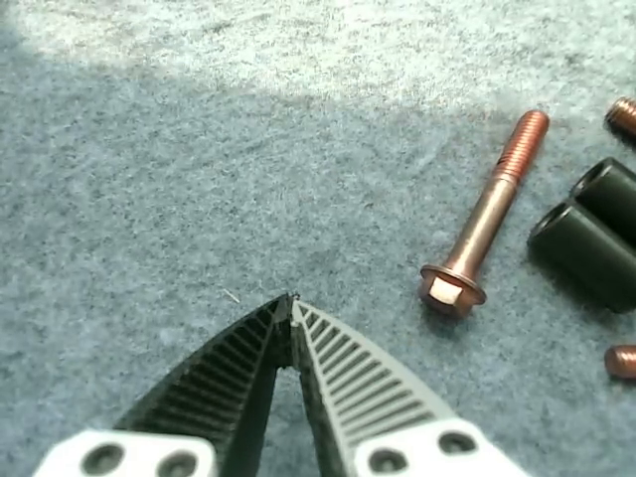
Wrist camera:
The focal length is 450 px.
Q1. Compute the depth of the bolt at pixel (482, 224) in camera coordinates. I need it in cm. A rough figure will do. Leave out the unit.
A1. 14

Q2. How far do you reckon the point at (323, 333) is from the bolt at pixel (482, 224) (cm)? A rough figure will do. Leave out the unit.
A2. 6

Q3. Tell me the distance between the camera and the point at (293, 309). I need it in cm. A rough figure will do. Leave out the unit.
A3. 12

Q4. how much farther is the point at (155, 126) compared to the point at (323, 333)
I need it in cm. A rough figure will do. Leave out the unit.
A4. 5

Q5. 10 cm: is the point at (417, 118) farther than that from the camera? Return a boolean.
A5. True

